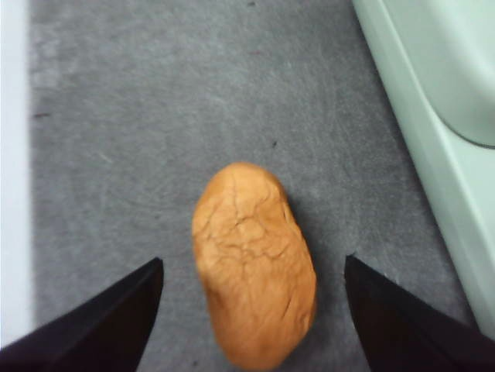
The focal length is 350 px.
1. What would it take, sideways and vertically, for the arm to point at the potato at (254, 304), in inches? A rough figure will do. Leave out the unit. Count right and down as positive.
[0, 1]
